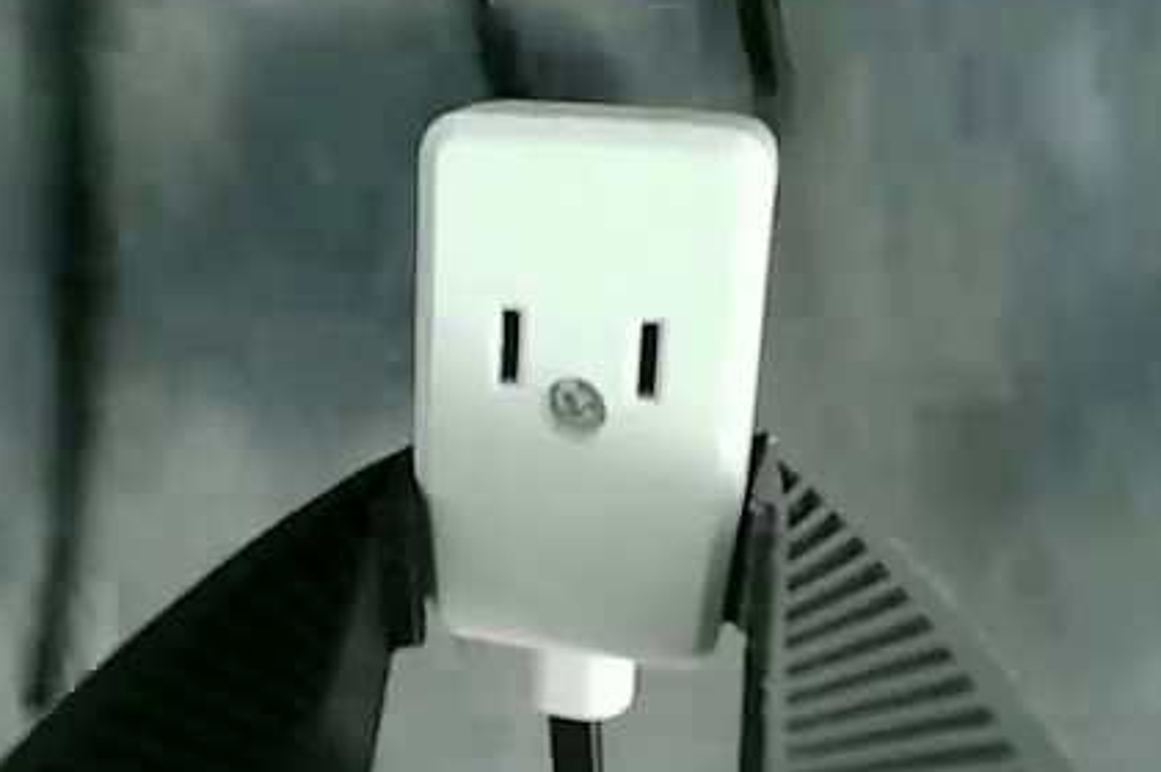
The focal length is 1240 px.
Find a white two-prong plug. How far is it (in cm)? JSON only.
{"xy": [591, 235], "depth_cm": 11.0}
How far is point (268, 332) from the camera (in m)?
0.146
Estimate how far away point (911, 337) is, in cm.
14.9
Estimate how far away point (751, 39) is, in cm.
12.8
